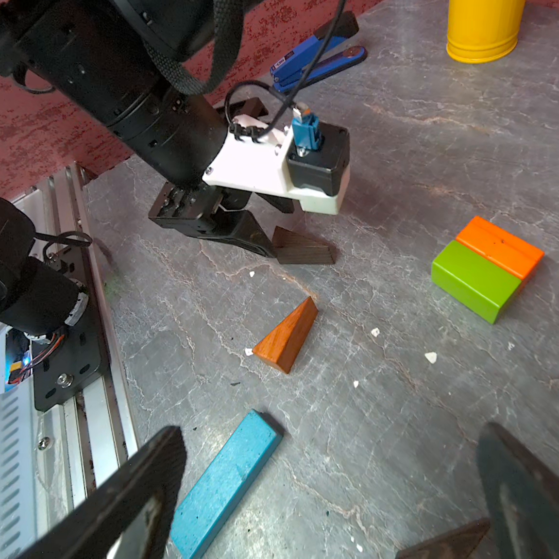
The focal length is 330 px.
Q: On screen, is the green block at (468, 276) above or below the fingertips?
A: above
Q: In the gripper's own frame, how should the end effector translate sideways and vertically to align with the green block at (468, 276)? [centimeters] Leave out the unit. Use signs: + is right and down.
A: 11.1, 3.7
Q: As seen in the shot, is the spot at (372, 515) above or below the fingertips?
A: below
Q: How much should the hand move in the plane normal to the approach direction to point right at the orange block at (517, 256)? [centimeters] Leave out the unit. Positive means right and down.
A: 14.8, 2.3
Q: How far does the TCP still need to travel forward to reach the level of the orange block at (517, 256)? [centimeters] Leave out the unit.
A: 16.9
